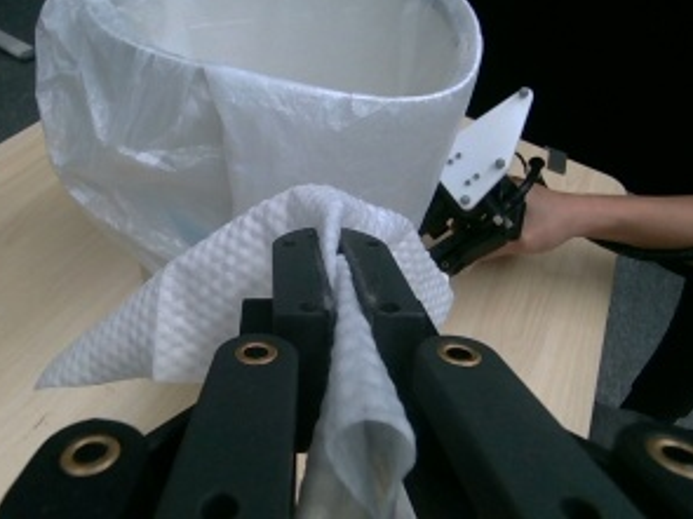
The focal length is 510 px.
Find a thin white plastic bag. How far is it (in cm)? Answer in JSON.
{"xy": [250, 76], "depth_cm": 21.9}
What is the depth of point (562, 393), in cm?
41.3
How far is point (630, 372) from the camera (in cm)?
121.0
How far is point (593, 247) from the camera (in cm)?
53.1
